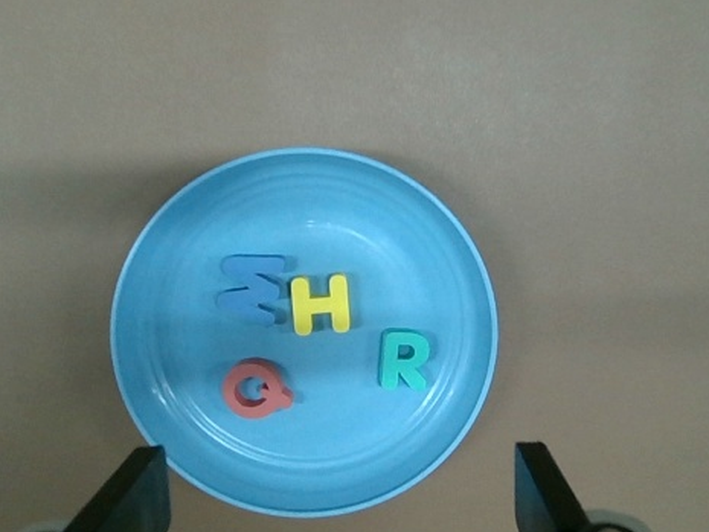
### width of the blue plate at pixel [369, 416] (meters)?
Approximately 0.195 m.

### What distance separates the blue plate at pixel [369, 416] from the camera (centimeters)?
Looks like 32.9 cm.

